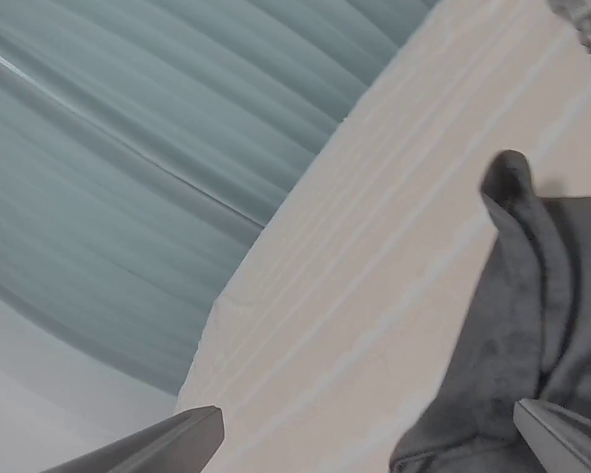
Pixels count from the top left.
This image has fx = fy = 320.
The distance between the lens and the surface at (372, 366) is 200mm.
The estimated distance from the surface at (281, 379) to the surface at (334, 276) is 123mm.
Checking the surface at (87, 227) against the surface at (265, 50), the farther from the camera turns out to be the surface at (87, 227).
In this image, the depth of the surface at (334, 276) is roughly 342mm.
